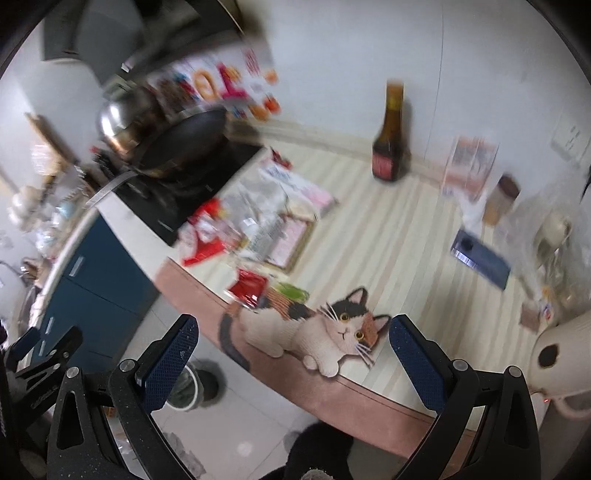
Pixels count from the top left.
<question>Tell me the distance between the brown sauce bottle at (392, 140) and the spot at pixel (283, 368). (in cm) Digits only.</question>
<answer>47.9</answer>
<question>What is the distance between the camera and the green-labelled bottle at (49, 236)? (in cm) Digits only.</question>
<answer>no green-labelled bottle in this image</answer>
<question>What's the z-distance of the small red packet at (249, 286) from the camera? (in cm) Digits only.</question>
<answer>41.9</answer>
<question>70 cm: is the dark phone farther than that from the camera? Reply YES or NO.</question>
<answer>NO</answer>
